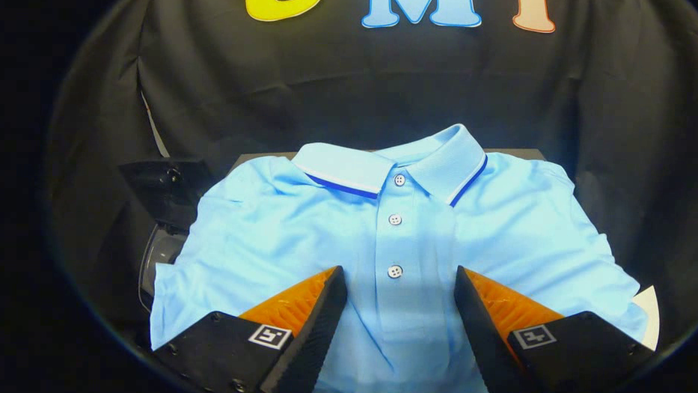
1. dist the light blue polo shirt seen at (400, 238) to the spot at (387, 203)? Measure in centimeters.
~3.9 cm
2. dist the spot at (432, 256) to the spot at (259, 120)? Measure in centimeters.
~84.8 cm
3. dist the spot at (527, 118) to the spot at (384, 128)? Measure in centimeters.
~56.4 cm
4. dist the spot at (576, 146) to the spot at (364, 339)? Measure in centimeters.
~102.4 cm
5. Given 48 cm, is the spot at (576, 146) nearer the camera than that? Return a boolean.
false
